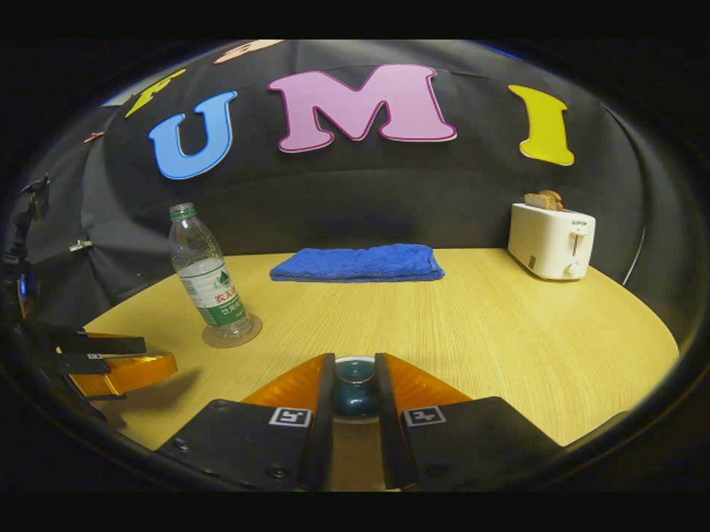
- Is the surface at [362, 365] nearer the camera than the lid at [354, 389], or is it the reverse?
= lid at [354, 389]
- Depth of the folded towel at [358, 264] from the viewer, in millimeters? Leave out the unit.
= 429
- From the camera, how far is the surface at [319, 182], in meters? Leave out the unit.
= 0.449
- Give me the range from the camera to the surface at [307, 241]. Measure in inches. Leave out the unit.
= 21.9
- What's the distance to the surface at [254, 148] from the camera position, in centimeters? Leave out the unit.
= 40.3
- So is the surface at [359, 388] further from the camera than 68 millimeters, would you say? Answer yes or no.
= Yes
